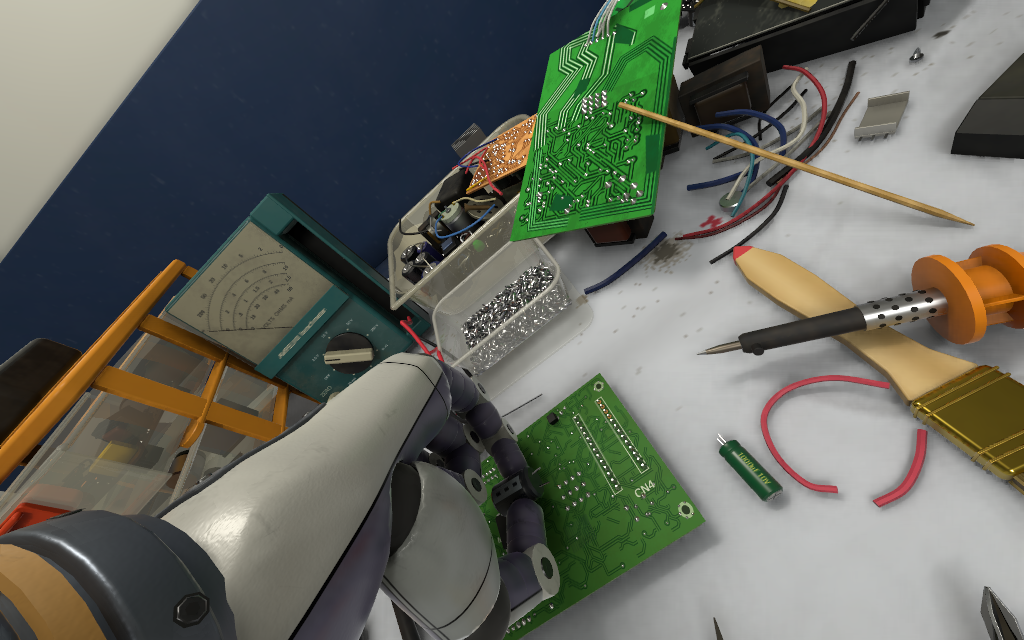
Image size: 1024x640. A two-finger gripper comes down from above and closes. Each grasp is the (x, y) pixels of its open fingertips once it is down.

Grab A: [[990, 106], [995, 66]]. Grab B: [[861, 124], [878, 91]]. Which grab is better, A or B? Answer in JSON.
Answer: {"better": "B", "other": "misses"}

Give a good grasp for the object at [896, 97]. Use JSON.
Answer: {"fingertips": [[881, 120], [894, 89]]}

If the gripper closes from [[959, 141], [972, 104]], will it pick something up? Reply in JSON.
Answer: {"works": false, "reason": "misses"}

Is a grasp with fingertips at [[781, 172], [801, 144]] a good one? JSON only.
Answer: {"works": false, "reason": "misses"}

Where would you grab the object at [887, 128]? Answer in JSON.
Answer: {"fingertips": [[865, 151], [879, 118]]}

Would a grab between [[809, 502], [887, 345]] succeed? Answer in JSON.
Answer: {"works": false, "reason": "finger_hits_object"}

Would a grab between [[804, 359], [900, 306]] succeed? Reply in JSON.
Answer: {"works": false, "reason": "too_narrow"}

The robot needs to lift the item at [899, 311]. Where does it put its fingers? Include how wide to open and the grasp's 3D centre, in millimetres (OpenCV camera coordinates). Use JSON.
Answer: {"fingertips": [[807, 314], [826, 380]], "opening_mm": 33, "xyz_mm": [131, 11, 154]}

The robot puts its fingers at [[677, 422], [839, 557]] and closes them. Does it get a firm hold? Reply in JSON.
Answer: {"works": true}

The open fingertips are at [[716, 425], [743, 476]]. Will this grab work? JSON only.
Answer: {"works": false, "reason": "finger_hits_object"}

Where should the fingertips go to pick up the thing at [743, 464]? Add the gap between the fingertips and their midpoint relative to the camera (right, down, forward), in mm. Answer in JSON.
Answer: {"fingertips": [[717, 494], [784, 448]], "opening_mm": 32, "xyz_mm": [98, 62, 147]}

